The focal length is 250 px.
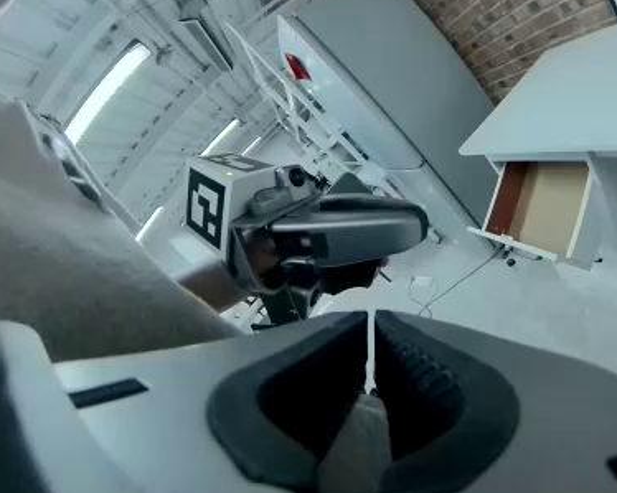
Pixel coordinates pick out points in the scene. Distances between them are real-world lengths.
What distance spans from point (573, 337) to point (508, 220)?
528 mm

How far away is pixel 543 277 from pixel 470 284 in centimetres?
39.7

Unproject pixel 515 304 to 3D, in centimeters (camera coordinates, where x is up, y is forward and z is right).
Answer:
(-30.2, 86.5, 87.3)

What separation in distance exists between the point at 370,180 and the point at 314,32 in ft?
3.43

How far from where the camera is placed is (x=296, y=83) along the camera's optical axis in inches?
50.89

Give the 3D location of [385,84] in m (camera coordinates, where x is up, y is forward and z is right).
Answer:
(0.644, 0.828, 0.284)

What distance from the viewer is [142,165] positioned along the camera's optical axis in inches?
147.78

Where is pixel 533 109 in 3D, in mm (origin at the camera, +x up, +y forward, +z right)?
(317, 383, 537)

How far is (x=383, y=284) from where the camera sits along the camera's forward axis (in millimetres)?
1874

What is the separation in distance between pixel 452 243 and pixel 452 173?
678 mm

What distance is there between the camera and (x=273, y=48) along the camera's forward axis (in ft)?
4.20

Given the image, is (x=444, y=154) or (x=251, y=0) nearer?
(x=444, y=154)

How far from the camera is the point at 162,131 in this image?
10.478 ft

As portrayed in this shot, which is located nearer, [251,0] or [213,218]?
[213,218]

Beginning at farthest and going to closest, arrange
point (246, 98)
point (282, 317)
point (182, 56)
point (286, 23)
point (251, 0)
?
point (246, 98) → point (182, 56) → point (251, 0) → point (286, 23) → point (282, 317)

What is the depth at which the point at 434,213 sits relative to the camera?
1.28 metres

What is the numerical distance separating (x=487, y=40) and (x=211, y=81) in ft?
11.25

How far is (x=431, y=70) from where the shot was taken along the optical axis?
80.3cm

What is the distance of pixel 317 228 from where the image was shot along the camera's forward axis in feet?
0.55

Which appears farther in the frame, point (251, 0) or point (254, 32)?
point (251, 0)

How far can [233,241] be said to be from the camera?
18.6 cm

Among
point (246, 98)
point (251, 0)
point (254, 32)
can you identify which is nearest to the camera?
point (254, 32)

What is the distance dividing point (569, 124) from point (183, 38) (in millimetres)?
3300
